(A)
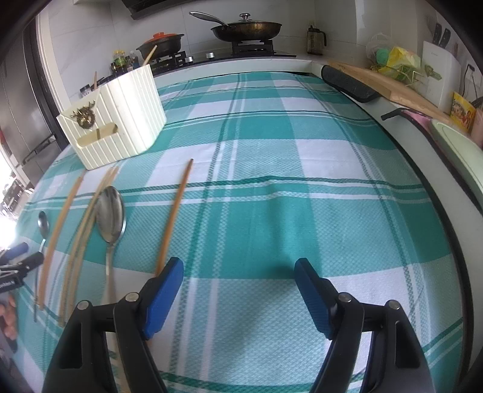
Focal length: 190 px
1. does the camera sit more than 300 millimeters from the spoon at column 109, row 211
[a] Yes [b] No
b
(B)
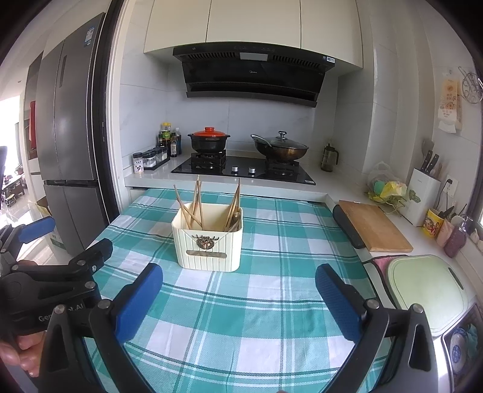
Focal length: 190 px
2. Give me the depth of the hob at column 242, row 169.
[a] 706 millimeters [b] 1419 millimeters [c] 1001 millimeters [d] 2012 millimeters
c
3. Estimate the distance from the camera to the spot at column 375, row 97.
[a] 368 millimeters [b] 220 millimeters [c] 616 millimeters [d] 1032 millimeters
c
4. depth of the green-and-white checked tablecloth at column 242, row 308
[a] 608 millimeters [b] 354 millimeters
b
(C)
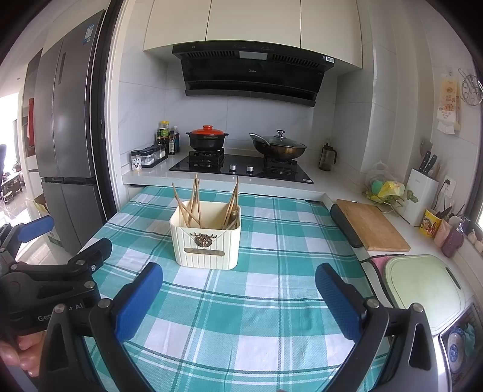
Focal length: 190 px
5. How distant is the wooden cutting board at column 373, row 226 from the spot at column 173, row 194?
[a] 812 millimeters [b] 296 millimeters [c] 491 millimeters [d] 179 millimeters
a
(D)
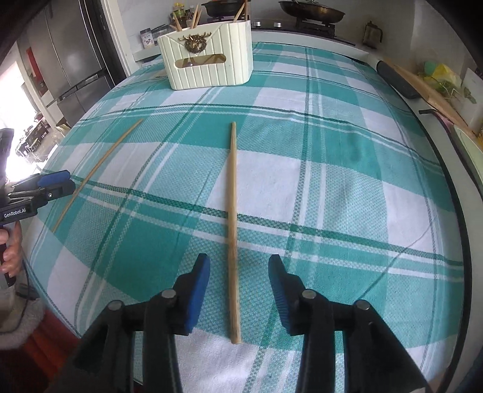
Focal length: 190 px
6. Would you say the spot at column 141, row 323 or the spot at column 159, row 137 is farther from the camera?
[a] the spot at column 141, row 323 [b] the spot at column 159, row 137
b
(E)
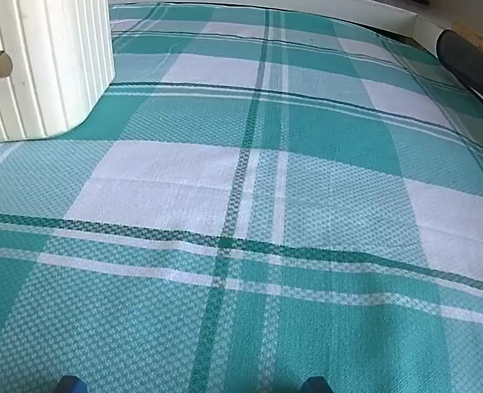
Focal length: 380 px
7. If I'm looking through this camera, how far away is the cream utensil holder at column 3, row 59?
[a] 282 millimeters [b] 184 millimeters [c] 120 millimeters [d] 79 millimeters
b
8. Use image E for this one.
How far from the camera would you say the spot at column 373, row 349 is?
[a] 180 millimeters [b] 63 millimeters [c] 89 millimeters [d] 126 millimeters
d
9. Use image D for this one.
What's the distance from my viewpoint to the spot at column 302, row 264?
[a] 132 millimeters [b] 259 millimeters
a
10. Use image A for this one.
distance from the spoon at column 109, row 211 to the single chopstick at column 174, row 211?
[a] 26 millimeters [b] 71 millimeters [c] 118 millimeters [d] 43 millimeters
b
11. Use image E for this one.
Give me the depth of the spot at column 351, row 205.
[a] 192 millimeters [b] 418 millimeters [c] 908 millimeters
a
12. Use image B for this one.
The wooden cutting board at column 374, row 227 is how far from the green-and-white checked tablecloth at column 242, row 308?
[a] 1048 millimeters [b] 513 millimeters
b
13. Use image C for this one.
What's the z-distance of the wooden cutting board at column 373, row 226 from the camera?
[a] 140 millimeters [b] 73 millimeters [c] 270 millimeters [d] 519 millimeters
d
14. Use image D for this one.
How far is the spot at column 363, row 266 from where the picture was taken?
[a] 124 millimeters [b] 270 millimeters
a
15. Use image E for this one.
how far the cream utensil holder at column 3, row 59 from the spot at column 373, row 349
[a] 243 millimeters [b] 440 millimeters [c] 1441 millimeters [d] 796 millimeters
a
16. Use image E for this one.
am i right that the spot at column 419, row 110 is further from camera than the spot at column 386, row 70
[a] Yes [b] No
b
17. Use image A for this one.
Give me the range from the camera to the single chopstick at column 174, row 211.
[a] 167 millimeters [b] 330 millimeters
a
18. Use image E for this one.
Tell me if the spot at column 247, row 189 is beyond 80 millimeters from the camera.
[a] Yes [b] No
a
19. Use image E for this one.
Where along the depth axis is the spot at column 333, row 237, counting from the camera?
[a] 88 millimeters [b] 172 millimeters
b
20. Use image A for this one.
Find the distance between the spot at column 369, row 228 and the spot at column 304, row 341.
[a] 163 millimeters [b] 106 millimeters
b
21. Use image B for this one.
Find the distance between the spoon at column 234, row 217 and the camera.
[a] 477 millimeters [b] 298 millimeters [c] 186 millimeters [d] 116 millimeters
a
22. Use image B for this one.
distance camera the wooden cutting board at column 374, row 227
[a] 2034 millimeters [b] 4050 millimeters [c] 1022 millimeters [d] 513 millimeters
d
